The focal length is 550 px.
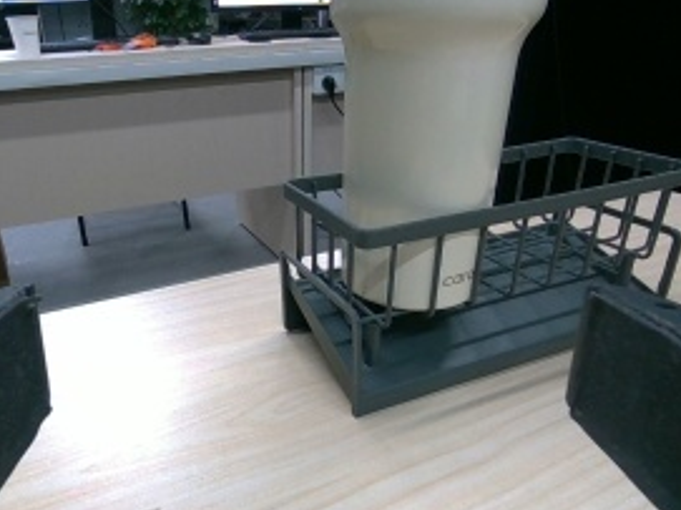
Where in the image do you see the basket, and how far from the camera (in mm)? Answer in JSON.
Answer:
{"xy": [498, 287], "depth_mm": 355}

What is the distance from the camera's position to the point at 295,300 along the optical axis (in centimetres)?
35.4

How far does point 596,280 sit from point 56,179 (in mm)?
1335

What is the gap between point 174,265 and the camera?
6.231 ft

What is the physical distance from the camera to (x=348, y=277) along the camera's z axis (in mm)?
278

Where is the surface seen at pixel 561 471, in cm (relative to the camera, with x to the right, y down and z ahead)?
(10.1, 10.0, 26.6)

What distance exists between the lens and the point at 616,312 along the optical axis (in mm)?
86

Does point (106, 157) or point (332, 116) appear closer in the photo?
point (106, 157)

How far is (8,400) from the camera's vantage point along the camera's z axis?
0.08 metres

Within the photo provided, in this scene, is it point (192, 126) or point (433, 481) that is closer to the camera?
point (433, 481)

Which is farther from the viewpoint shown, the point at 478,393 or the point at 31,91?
the point at 31,91

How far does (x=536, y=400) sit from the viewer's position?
0.31 m

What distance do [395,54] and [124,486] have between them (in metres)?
0.23

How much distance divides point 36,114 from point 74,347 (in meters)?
1.16

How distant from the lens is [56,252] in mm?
1940

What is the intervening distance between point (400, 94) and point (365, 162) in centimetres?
3.7

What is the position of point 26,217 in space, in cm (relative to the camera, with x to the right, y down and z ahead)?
(-82.9, -10.1, 133.6)

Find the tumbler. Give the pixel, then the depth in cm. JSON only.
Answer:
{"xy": [430, 121], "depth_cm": 25.3}

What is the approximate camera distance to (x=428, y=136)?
0.26 meters
